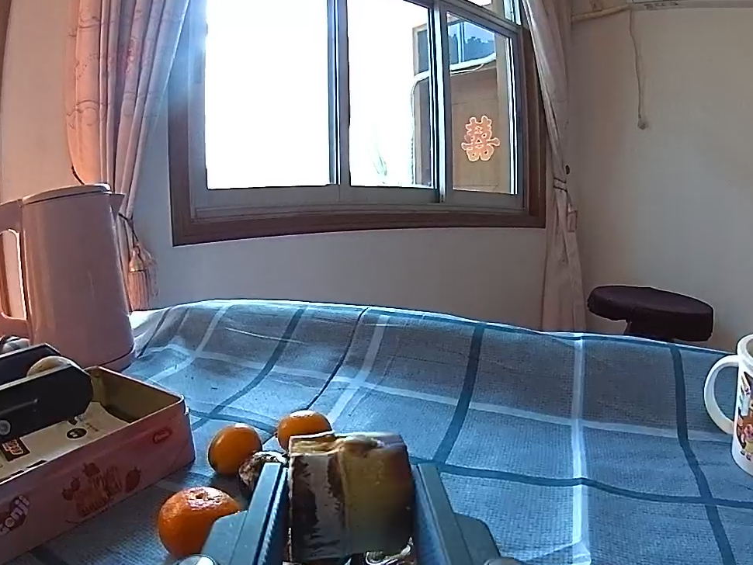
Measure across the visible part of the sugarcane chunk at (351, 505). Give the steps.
Actual size ≈ 3.0 cm
Edges: (349, 433), (353, 555)
Size in the image = sqrt((353 - 349)^2 + (555 - 433)^2) = 122 px
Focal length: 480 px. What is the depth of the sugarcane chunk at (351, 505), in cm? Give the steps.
Depth = focal length * actual size / size in the image = 480 * 3.0 / 122 = 11.8 cm
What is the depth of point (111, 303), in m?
0.53
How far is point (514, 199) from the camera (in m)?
2.17
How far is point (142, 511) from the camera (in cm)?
27.9
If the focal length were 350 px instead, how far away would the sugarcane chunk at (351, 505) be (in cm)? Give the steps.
Depth = focal length * actual size / size in the image = 350 * 3.0 / 122 = 8.6 cm
